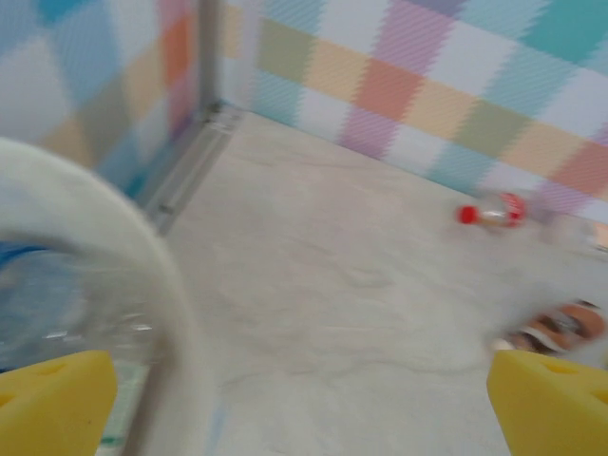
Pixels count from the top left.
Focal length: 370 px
**Question:** From the camera's view, does the bottle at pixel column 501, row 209 sit to the right or to the left of the bin at pixel column 58, row 201?
**Answer:** right

**Question:** For the bottle to reach the bin at pixel column 58, row 201, which depth direction relative to the camera is needed: farther or closer?
**Answer:** closer

**Question:** Is the bottle too wide to grasp if the fingers open to 1 inch? Return a boolean.
**Answer:** true

